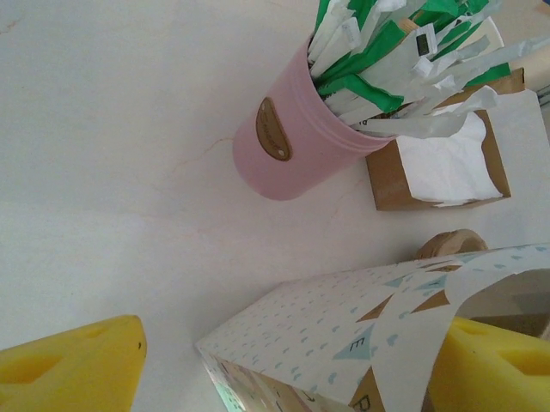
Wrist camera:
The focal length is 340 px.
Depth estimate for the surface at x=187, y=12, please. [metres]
0.388 m
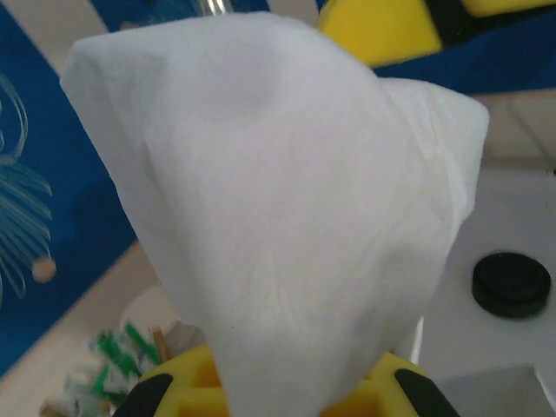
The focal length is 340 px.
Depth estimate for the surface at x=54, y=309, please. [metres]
0.584 m
